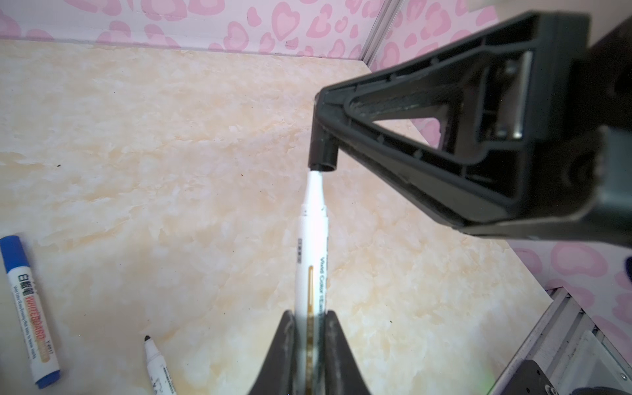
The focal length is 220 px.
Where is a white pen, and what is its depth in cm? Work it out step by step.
Pixel: (310, 290)
Endpoints: (295, 282), (326, 283)
Size in pixels = √((326 − 295)² + (283 − 282)²) = 31 px
Physical size ≈ 1.2 cm
Distance = focal length × physical size ÷ size in pixels = 220 × 1.2 ÷ 31 = 8.5 cm
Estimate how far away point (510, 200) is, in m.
0.07
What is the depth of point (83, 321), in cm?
21.1
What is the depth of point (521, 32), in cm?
7.5
